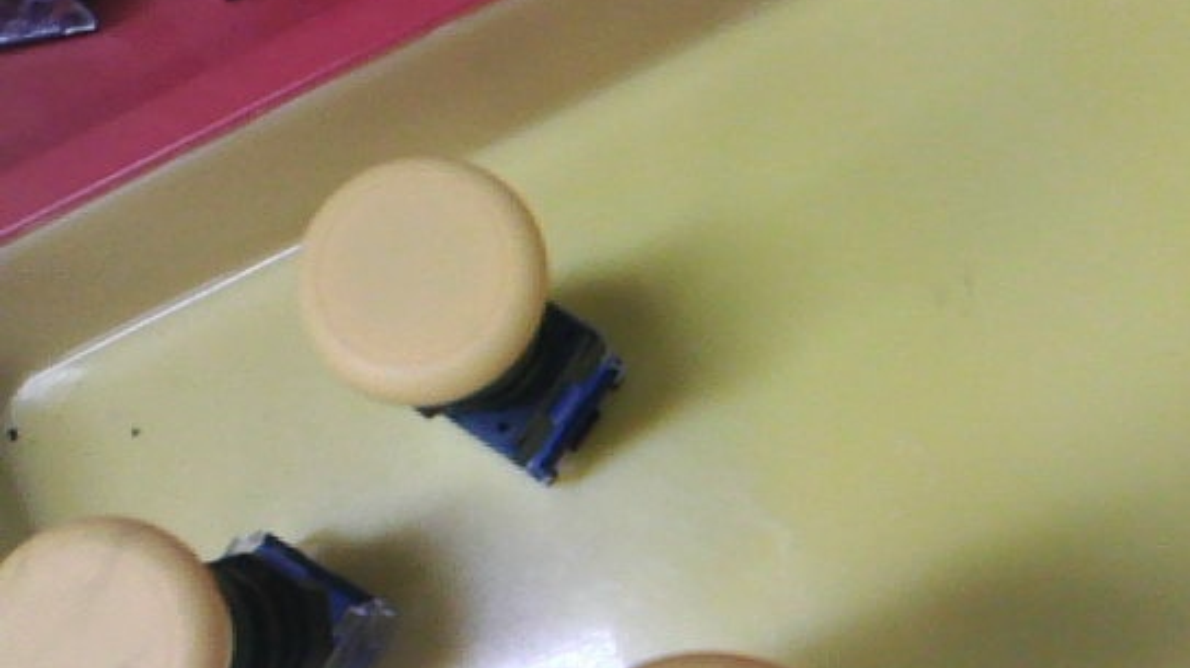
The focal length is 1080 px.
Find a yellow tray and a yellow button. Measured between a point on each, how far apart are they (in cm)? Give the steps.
Yellow tray: at (1000, 303), depth ≈ 23.8 cm
Yellow button: at (421, 252), depth ≈ 16.7 cm
Difference in the image plane ≈ 10.9 cm
Depth difference = 23.8 - 16.7 = 7.1 cm
Straight-line distance = √(difference in the image plane² + depth difference²) = √(10.9² + 7.1²) = 13.0 cm
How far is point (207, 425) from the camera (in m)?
0.24
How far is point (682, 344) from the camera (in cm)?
24.1
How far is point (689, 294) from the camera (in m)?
0.24
